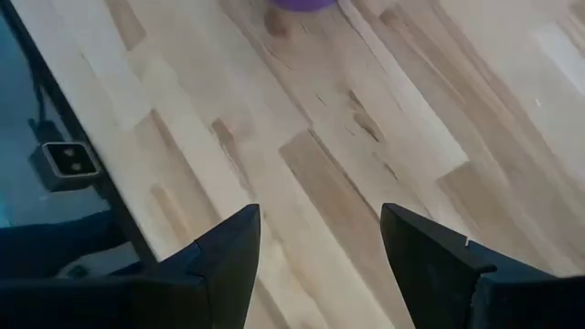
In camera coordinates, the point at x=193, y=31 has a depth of 12.0 inches.
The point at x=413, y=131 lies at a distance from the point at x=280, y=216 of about 5.6 inches.
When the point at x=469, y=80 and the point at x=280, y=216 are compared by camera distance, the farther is the point at x=280, y=216.
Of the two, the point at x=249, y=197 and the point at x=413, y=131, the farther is the point at x=249, y=197.
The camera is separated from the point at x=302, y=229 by 11.1 inches.
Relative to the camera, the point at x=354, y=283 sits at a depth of 10.6 inches.
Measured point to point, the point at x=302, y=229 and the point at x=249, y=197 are 2.4 inches apart.
